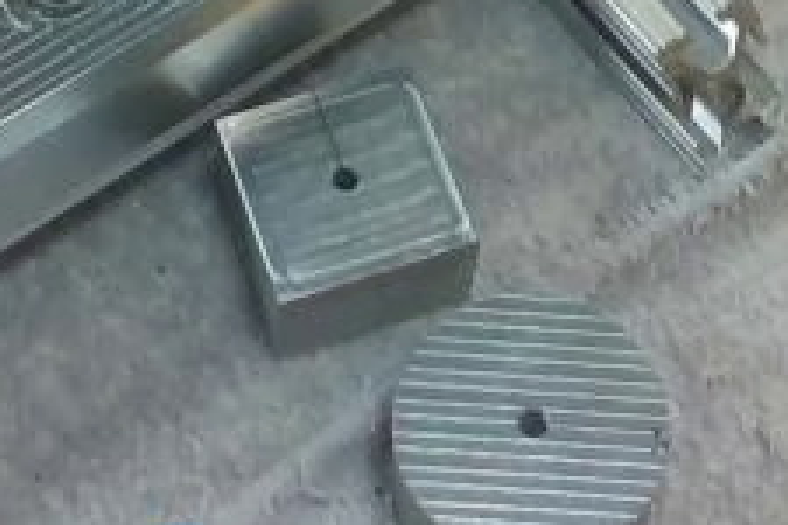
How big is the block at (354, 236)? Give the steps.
True span ~ 4.6 cm
Edge pixels: (306, 93), (384, 326)
Span in pixels = sqrt((384 - 306)**2 + (326 - 93)**2) = 246 px
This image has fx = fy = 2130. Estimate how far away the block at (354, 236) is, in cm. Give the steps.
Depth = focal length * true span / span in pixels = 2130 * 4.6 / 246 = 39.8 cm
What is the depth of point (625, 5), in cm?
42.3
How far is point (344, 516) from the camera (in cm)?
39.2
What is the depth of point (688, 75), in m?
0.42
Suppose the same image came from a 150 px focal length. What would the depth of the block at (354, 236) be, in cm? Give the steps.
Depth = focal length * true span / span in pixels = 150 * 4.6 / 246 = 2.8 cm
